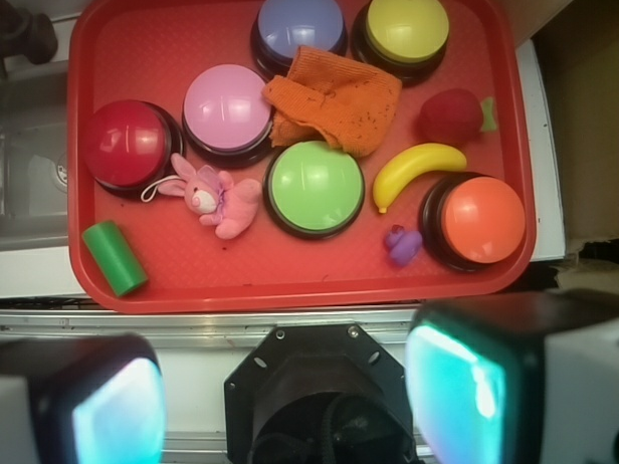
camera depth of the spot at column 349, row 323 ... 0.277 meters.
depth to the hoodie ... Hoodie not found.
orange button position in the image ... column 481, row 218
green button pixel ... column 317, row 187
cloth position in the image ... column 336, row 97
